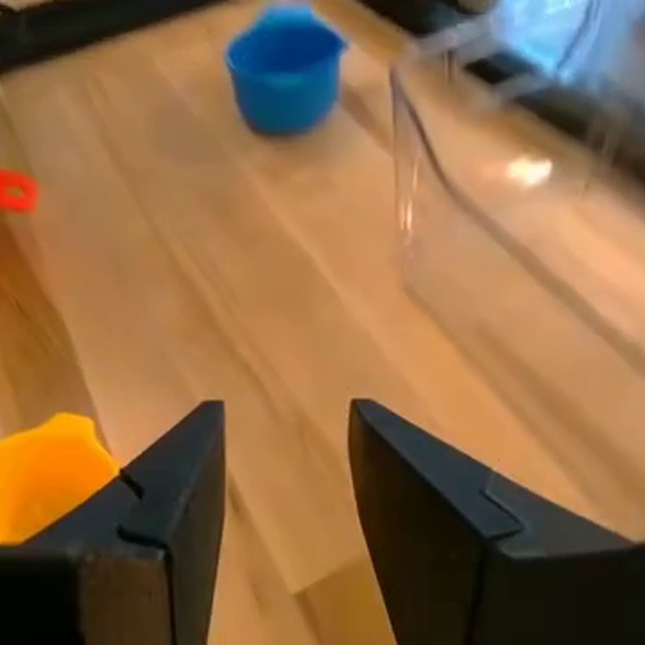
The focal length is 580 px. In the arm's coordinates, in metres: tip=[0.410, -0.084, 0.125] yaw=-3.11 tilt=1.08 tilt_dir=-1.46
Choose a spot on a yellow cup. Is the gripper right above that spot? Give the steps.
Yellow cup: at (13, 482)
Going straight down, the gripper lands at: (318, 613)
Gap right in the image ≈ -0.111 m
Gap up in the image ≈ 0.040 m
Image right, in the arm's axes = (cos(yaw), sin(yaw)) = (cos(-3.11), sin(-3.11)) = (-1.000, -0.032)
Image up, in the arm's axes = (-sin(yaw), cos(yaw)) = (0.032, -1.000)
Move = gap right × image right + gap up × image up = -0.111 × (-1.000, -0.032) + 0.040 × (0.032, -1.000) = (0.112, -0.036) m
Goal = tip + move = (0.410, -0.084) + (0.112, -0.036) = (0.522, -0.120) m
Distance to move = √(0.112² + (-0.036)²) = 0.118 m
Lined up (within 0.02 m)? 0.118 ≥ 0.02, so no
